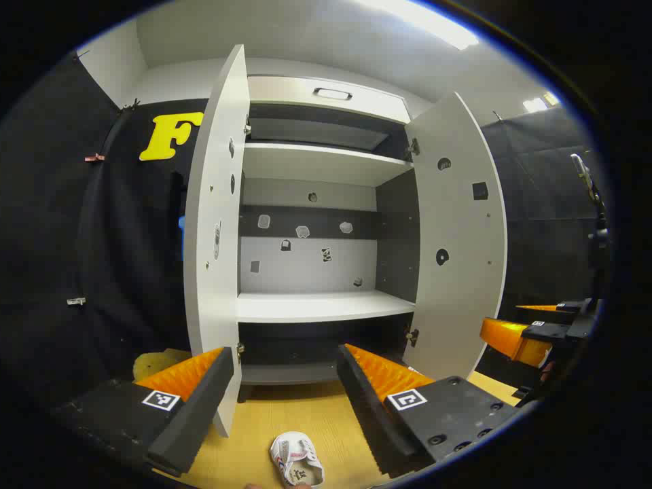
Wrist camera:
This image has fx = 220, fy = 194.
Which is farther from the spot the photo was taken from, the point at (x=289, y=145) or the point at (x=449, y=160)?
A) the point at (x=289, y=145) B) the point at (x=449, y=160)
A
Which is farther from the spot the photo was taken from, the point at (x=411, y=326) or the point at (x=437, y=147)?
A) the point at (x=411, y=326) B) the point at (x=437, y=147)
A
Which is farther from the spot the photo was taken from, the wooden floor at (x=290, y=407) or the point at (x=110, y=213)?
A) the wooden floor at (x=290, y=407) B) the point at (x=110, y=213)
B
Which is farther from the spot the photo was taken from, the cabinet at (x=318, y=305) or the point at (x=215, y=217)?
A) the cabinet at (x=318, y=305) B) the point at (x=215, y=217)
A
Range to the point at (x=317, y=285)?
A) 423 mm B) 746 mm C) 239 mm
B
